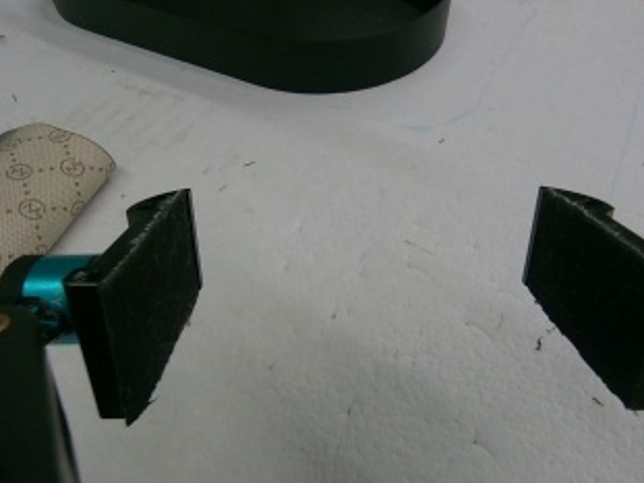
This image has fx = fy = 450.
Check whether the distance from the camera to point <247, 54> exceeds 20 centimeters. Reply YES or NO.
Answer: YES
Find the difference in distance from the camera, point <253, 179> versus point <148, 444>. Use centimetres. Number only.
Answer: 6.9
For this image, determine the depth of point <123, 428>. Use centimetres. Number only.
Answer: 13.6
